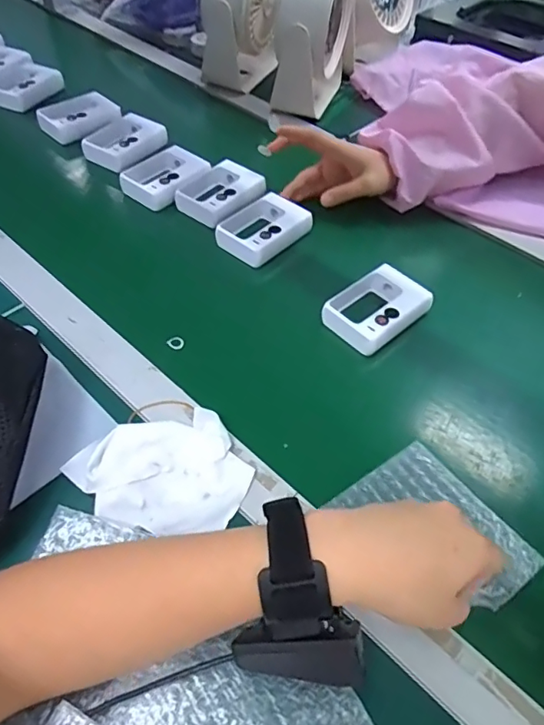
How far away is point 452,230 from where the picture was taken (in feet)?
2.002

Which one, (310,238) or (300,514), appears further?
(310,238)

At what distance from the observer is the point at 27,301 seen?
1.650ft

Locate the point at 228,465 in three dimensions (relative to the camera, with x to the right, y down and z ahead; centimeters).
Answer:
(-3.4, 7.9, 40.1)

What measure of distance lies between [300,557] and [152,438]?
0.177m

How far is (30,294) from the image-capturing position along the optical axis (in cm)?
52.1

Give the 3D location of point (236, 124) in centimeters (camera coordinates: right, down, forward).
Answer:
(-5.4, -35.7, 78.1)

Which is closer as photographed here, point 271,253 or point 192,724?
point 192,724

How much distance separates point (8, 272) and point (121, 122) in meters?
0.267

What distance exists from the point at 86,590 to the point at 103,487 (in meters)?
0.109

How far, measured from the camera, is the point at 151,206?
1.964 feet

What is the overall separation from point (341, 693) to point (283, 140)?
54.1cm

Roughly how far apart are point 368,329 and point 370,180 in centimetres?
20.9

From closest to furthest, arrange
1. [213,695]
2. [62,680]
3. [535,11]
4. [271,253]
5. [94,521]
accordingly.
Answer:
[62,680], [213,695], [94,521], [271,253], [535,11]

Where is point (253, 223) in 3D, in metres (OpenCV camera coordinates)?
(-0.022, -0.161, 0.605)

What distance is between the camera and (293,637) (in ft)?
0.924

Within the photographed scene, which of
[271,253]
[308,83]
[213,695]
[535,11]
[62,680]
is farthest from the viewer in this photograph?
[535,11]

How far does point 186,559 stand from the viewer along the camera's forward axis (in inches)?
11.11

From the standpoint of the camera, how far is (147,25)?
0.872m

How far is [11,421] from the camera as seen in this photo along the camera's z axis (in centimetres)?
37.1

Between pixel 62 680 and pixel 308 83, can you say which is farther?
pixel 308 83

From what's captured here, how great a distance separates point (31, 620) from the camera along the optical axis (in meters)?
0.271

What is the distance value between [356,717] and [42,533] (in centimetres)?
23.2
